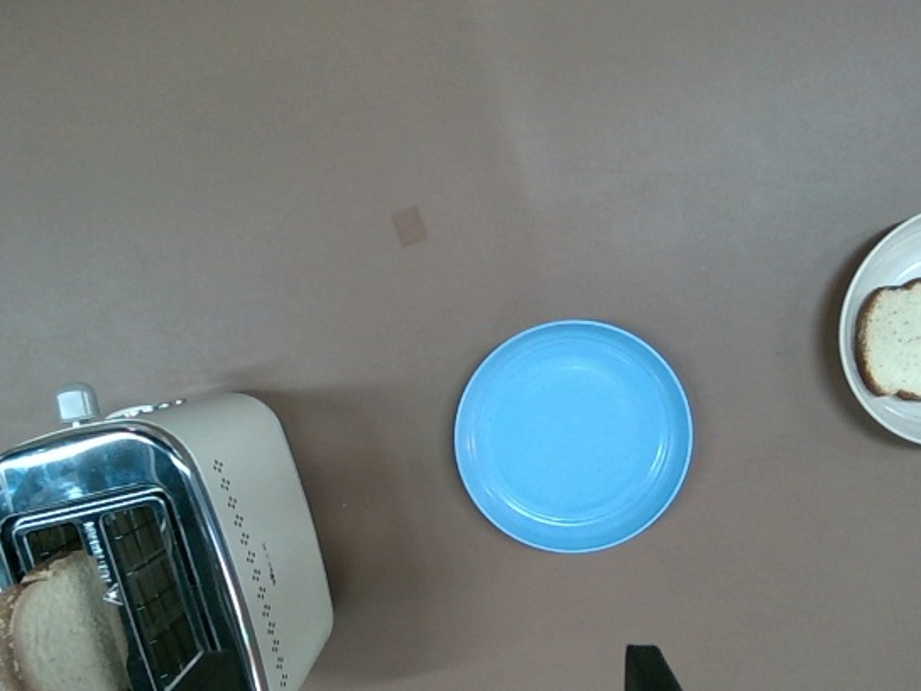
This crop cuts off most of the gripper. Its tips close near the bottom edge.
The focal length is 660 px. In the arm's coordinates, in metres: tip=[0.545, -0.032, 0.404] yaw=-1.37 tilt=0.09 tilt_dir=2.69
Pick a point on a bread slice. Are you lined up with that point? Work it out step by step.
Bread slice: at (58, 649)
Spot straight below the gripper: (489, 411)
Offset right in the picture ≈ -0.258 m
Offset up in the picture ≈ -0.112 m
Picture right, in the arm's axes = (cos(yaw), sin(yaw)) = (cos(-1.37), sin(-1.37)) = (0.199, -0.980)
Picture up, in the arm's axes = (-sin(yaw), cos(yaw)) = (0.980, 0.199)
Move = offset right × picture right + offset up × picture up = -0.258 × (0.199, -0.980) + (-0.112) × (0.980, 0.199) = (-0.161, 0.231) m
Goal = tip + move = (0.545, -0.032) + (-0.161, 0.231) = (0.384, 0.199) m
Distance to move = √((-0.161)² + 0.231²) = 0.282 m
Lined up (within 0.02 m)? 0.282 ≥ 0.02, so no
